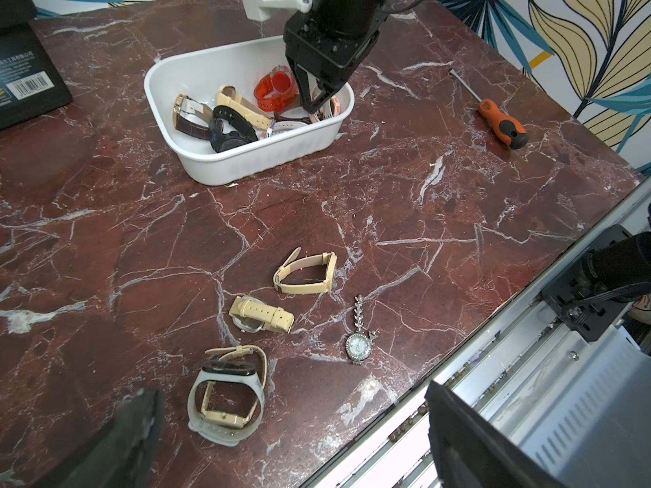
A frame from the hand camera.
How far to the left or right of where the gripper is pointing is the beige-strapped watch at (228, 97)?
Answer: Should be 3.5 in to the left.
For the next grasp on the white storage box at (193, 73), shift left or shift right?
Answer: Hmm, left.
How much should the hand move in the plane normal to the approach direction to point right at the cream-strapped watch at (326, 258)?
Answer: Shift 1.4 in to the right and 2.6 in down.
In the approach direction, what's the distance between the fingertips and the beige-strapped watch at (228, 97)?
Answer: 13.7 in from the fingertips.
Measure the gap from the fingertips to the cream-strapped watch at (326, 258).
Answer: The gap is 8.7 in.
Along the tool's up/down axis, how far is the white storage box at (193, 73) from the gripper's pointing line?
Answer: Just 4.4 in up.
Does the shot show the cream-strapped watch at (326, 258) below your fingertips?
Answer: No.
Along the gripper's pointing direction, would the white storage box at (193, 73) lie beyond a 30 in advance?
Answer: No
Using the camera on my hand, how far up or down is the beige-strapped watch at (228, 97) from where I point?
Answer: Target offset 3.4 in up.
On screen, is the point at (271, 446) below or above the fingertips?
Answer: In the image, the point at (271, 446) is below the fingertips.
